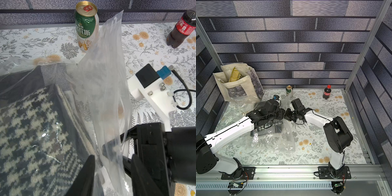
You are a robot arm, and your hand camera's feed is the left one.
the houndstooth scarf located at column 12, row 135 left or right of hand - Left.
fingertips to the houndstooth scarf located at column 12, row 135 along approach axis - 2.6 inches.
